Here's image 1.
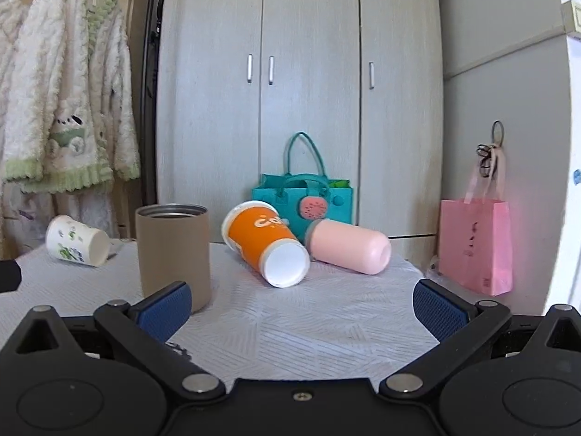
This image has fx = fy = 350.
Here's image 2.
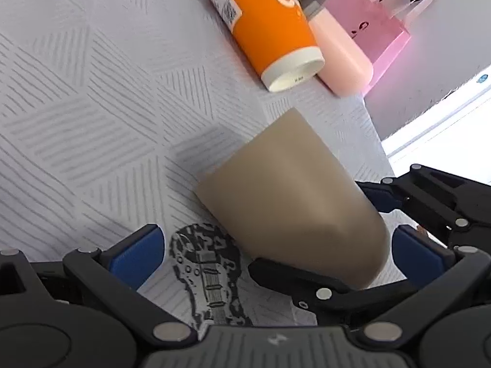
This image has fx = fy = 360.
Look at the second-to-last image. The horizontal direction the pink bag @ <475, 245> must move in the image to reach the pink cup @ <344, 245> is left.
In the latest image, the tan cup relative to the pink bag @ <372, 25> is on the left.
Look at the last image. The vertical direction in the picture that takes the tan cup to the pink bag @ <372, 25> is up.
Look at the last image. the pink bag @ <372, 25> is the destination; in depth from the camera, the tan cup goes farther
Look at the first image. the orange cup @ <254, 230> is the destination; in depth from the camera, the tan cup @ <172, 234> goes farther
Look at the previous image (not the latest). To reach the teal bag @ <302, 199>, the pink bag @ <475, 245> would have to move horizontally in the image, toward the left.
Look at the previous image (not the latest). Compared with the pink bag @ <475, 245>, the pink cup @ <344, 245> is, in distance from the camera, closer.
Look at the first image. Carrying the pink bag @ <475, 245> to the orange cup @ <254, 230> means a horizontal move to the left in the frame.
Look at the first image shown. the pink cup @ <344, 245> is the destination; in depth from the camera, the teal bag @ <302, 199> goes closer
